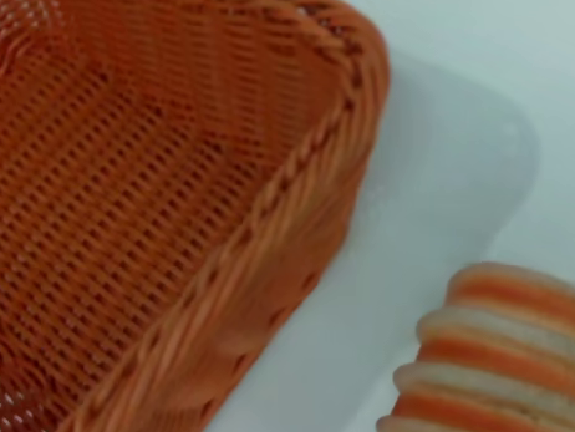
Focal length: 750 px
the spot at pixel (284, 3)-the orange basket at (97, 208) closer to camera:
The spot at pixel (284, 3).
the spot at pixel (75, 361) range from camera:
12.1 inches.
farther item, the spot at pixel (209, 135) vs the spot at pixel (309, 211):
The spot at pixel (209, 135).
